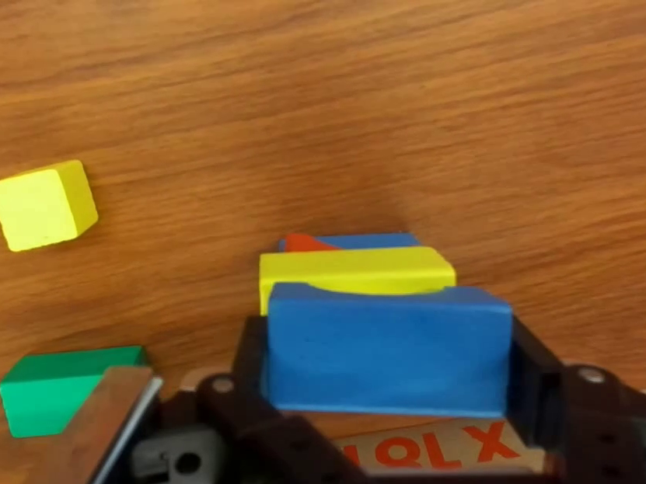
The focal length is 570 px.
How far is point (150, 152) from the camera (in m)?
0.254
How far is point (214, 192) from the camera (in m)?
0.260
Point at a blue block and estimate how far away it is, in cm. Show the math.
Location: (375, 354)
Edges: (268, 344), (508, 353)
Size in the image = √((508 - 268)² + (353 - 344)²) = 240 px
Real size ≈ 6.3 cm
Depth = focal length × real size / size in the image = 570 × 6.3 / 240 = 15.0 cm
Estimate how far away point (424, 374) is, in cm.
14.8
